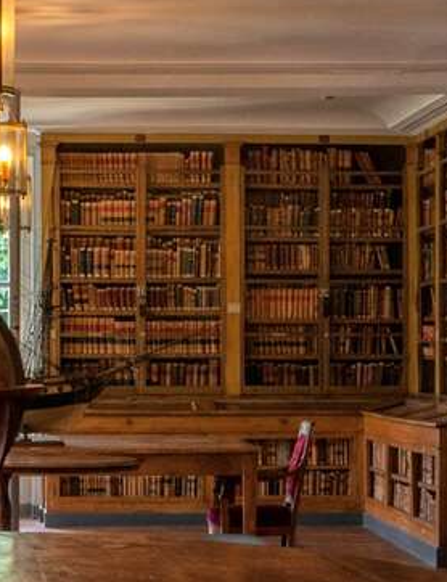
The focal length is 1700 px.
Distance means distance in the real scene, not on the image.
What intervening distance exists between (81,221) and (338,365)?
2.35 m

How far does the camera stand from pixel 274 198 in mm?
13683

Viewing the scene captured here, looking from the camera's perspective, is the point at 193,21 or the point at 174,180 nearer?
the point at 193,21

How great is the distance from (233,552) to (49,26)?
6.76 metres

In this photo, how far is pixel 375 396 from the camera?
13461mm

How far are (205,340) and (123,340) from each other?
656 millimetres

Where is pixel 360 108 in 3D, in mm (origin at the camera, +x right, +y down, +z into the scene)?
(1048, -1391, 13009)

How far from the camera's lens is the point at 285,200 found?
13621 mm

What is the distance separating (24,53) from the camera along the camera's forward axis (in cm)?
1045

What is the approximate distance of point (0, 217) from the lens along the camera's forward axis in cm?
1059

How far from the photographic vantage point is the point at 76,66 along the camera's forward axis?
1062cm

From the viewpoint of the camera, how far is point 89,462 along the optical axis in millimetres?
8242

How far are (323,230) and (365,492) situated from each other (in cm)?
211

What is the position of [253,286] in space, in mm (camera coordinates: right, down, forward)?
(239, -32, 13648)

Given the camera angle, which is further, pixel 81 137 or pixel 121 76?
pixel 81 137

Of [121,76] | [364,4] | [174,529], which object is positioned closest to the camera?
[364,4]

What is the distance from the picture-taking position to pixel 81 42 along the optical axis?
10.1 m

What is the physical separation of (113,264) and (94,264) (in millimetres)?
156

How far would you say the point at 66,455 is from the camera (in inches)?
336

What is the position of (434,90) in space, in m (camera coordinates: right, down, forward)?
(1.32, -1.25, 10.66)

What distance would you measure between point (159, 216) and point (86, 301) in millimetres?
898

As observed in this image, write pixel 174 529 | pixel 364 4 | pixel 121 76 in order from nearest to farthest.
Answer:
pixel 364 4 < pixel 121 76 < pixel 174 529

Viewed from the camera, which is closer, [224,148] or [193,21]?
[193,21]
